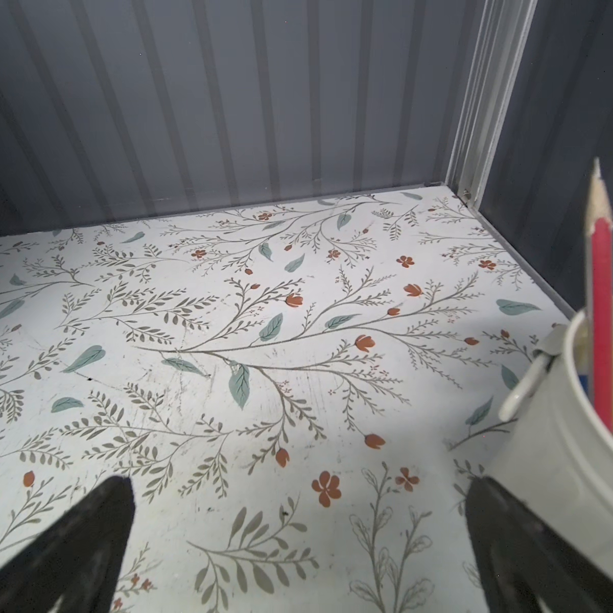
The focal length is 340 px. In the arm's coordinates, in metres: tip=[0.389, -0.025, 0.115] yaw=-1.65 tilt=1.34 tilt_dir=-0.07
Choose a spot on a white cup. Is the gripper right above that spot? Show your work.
White cup: pixel (598, 477)
Where the gripper would land: (307, 596)
Offset right in the image ≈ 0.083 m
Offset up in the image ≈ 0.002 m
Image right, in the arm's axes = (cos(yaw), sin(yaw)) = (cos(-1.65), sin(-1.65)) = (-0.079, -0.997)
Image up, in the arm's axes = (-sin(yaw), cos(yaw)) = (0.997, -0.079)
Move = offset right × image right + offset up × image up = 0.083 × (-0.079, -0.997) + 0.002 × (0.997, -0.079) = (-0.005, -0.083) m
Goal = tip + move = (0.389, -0.025) + (-0.005, -0.083) = (0.384, -0.108) m
Length of the move = √((-0.005)² + (-0.083)²) = 0.083 m
Lined up (within 0.02 m)? 0.083 ≥ 0.02, so no
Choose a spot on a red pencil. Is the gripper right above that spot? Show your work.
Red pencil: pixel (602, 318)
Where the gripper would land: (307, 596)
Offset right in the image ≈ 0.103 m
Offset up in the image ≈ 0.042 m
Image right, in the arm's axes = (cos(yaw), sin(yaw)) = (cos(-1.65), sin(-1.65)) = (-0.079, -0.997)
Image up, in the arm's axes = (-sin(yaw), cos(yaw)) = (0.997, -0.079)
Move = offset right × image right + offset up × image up = 0.103 × (-0.079, -0.997) + 0.042 × (0.997, -0.079) = (0.034, -0.106) m
Goal = tip + move = (0.389, -0.025) + (0.034, -0.106) = (0.423, -0.131) m
Length of the move = √(0.034² + (-0.106)²) = 0.111 m
Lined up (within 0.02 m)? 0.111 ≥ 0.02, so no
